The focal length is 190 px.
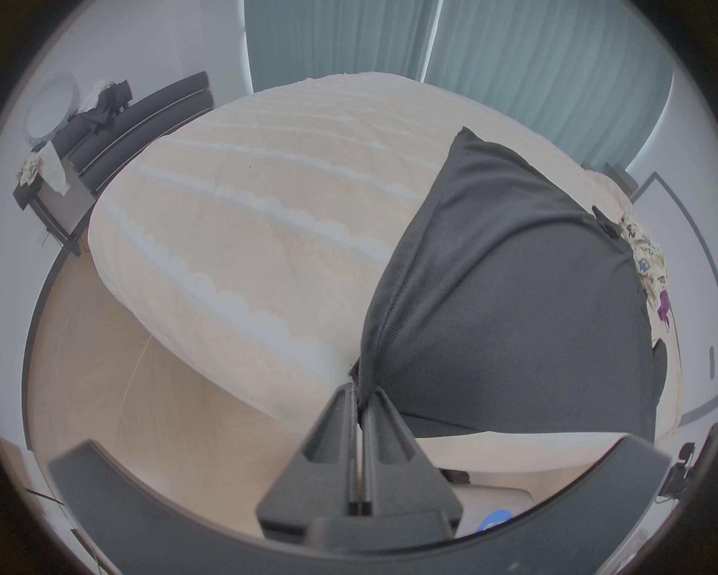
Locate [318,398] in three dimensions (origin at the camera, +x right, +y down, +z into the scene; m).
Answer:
(-0.020, 0.057, 0.091)

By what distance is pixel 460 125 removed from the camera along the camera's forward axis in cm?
31.6

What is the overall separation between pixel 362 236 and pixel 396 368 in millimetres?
89

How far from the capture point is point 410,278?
119 mm

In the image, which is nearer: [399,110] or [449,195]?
[449,195]

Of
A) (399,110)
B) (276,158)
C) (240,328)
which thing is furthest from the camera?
(399,110)

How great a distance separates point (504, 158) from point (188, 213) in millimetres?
397

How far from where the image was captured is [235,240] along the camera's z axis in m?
0.12

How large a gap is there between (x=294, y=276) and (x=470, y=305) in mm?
113

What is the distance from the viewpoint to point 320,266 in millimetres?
119

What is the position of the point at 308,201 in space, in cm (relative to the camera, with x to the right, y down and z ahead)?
(-4.0, -6.8, 14.5)

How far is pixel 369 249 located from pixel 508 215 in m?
0.15

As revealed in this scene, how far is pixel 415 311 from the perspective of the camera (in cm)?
11.1

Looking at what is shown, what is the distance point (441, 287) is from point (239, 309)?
12.4 centimetres

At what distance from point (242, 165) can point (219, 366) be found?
19.3 centimetres

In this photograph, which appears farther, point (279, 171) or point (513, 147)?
point (513, 147)

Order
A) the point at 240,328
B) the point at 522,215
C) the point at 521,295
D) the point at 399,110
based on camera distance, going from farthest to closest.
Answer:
the point at 399,110 > the point at 522,215 > the point at 521,295 > the point at 240,328

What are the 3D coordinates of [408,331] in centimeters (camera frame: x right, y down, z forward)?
(2.8, 2.5, 10.6)

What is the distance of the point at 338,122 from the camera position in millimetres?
238

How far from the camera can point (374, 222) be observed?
142 millimetres

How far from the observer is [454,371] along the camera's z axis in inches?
3.93

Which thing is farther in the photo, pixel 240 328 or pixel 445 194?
pixel 445 194

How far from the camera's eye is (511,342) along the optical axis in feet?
0.36
